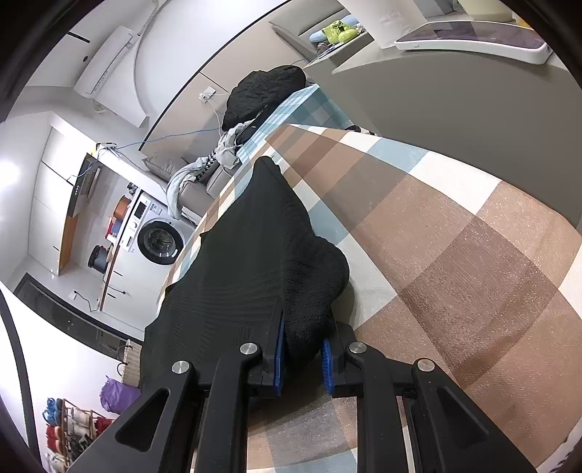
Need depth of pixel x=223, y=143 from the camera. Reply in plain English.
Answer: The camera sees pixel x=223, y=143 at a depth of 61.4 in.
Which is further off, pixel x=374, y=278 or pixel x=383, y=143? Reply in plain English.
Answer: Ranking pixel x=374, y=278 and pixel x=383, y=143 by depth, the farther comes out as pixel x=383, y=143.
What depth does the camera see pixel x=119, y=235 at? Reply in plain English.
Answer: The estimated depth of pixel x=119, y=235 from the camera is 74.1 in.
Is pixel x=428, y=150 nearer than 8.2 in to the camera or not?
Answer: Yes.
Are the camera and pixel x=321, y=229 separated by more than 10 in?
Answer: No.
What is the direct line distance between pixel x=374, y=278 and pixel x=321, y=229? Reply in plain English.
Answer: As the crow flies, pixel x=374, y=278 to pixel x=321, y=229 is 2.9 in.
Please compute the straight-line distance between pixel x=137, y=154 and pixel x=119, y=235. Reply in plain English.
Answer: The real-world distance between pixel x=137, y=154 and pixel x=119, y=235 is approximately 37.3 in.
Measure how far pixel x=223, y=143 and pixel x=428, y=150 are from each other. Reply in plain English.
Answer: Pixel x=223, y=143 and pixel x=428, y=150 are 70.0 in apart.
